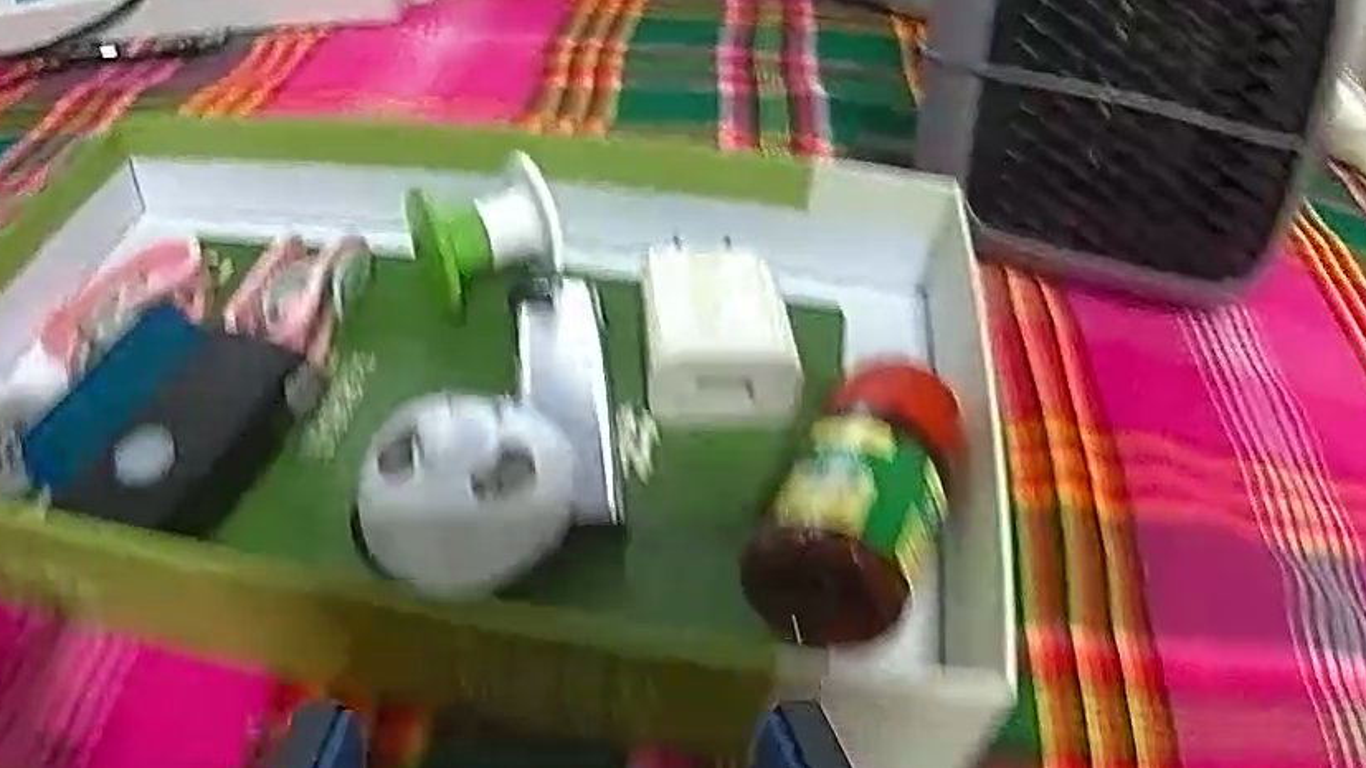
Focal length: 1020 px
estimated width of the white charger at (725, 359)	3.2 centimeters.
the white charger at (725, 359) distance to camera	21.1 centimeters.
